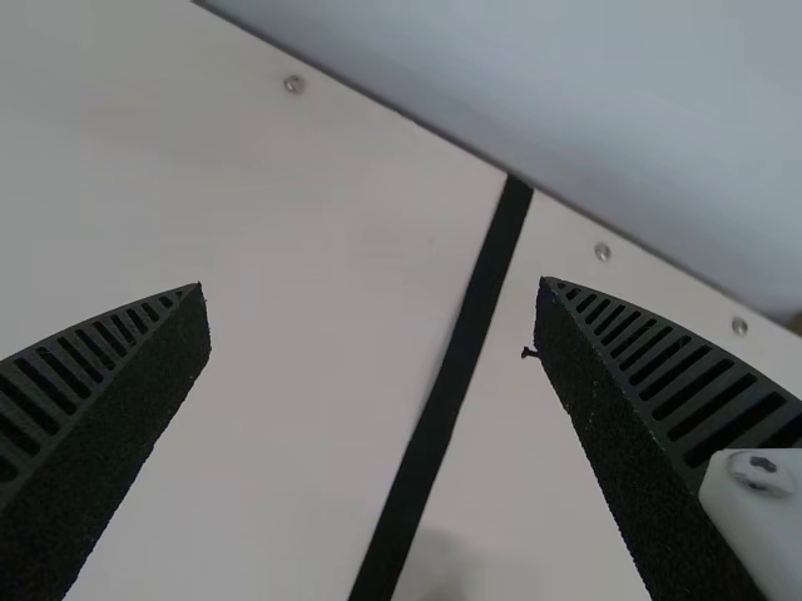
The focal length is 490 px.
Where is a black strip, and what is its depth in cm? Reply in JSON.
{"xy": [382, 564], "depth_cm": 27.8}
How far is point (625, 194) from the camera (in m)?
0.378
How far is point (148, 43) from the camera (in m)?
0.302
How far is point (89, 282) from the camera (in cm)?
26.5
